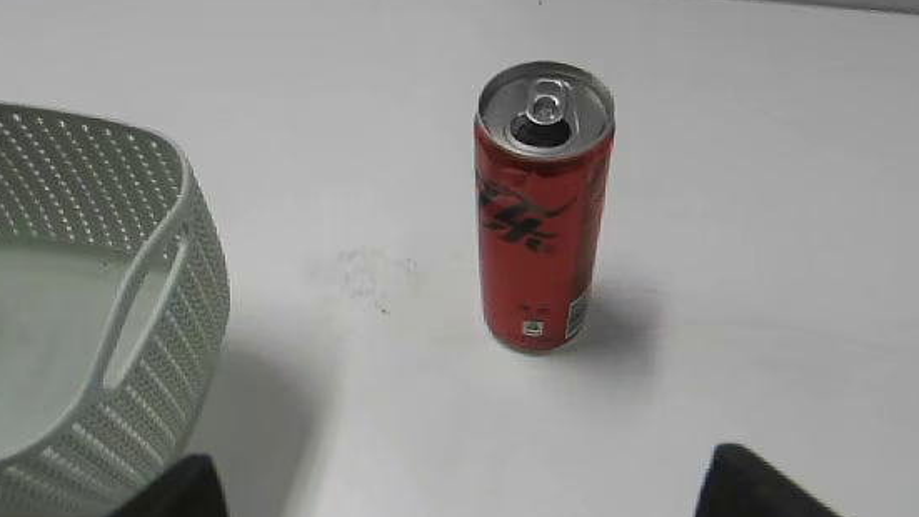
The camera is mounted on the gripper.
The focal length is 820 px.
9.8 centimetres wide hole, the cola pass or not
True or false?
True.
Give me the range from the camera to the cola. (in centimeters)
31 centimetres.
